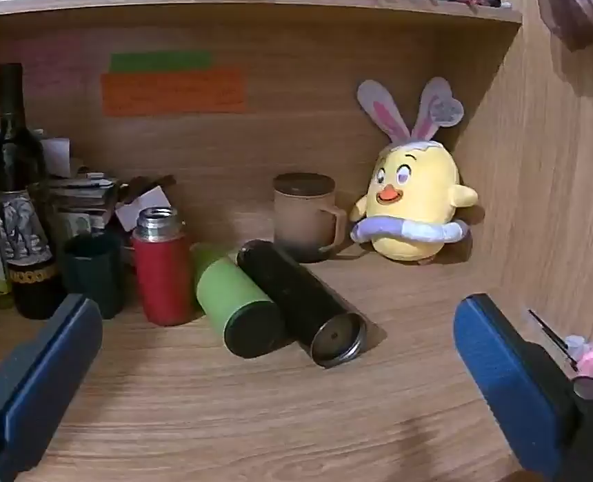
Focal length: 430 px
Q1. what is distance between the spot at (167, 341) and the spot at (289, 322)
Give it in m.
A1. 0.134

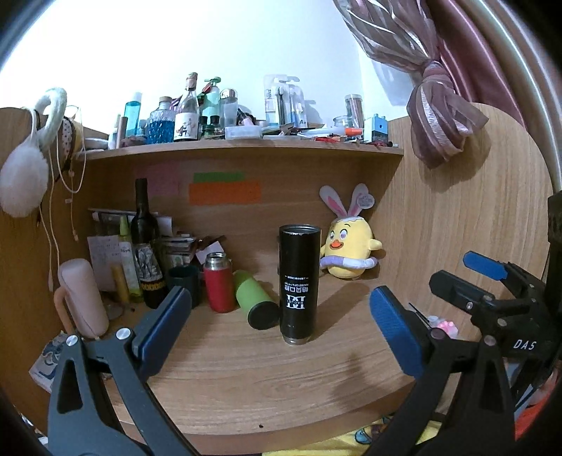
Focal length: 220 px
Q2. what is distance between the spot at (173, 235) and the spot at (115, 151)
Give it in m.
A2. 0.265

